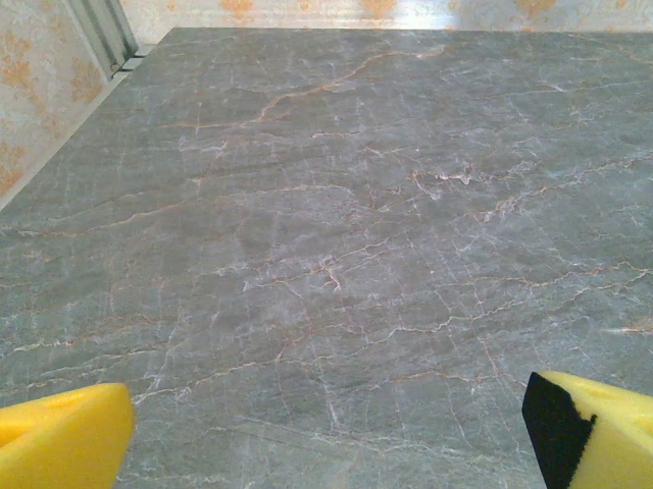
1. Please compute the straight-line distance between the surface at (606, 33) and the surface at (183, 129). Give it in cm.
38.3 centimeters
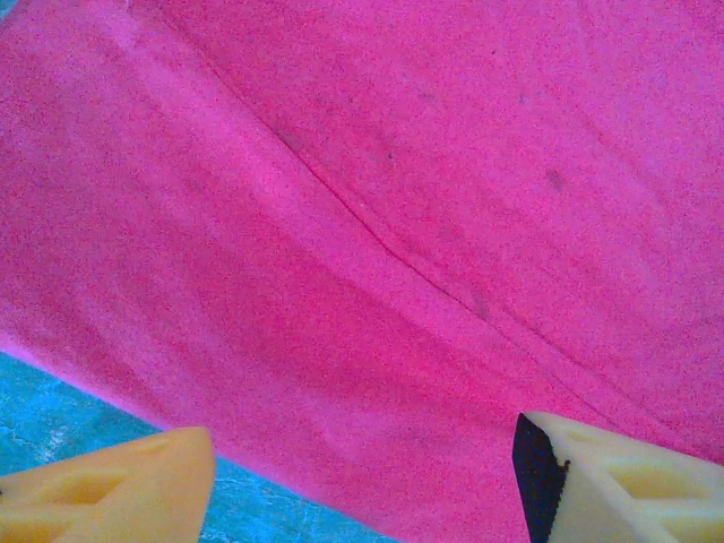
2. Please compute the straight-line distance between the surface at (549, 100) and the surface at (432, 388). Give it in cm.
15.1 centimeters
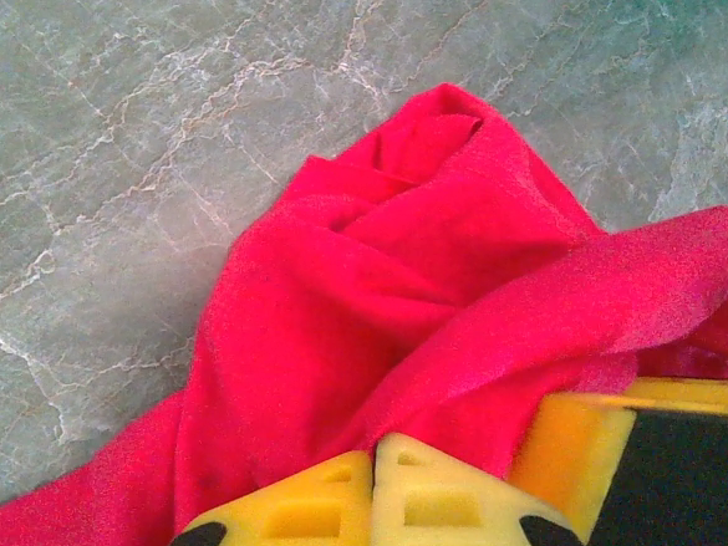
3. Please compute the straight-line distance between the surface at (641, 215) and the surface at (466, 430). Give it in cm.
18.7 centimeters
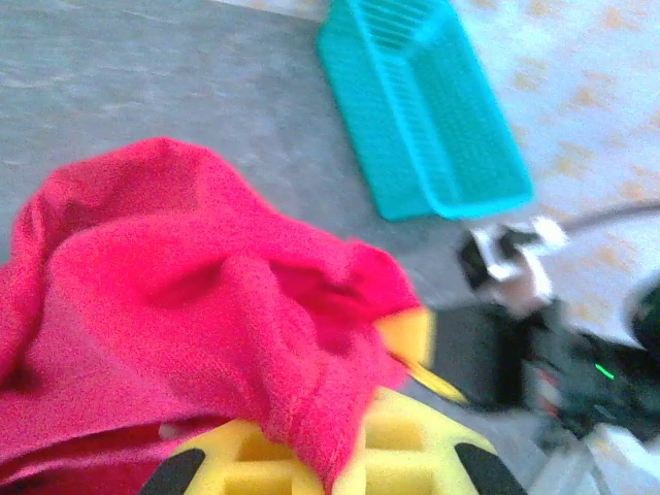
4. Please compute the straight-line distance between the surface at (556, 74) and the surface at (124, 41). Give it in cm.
54.9 centimeters
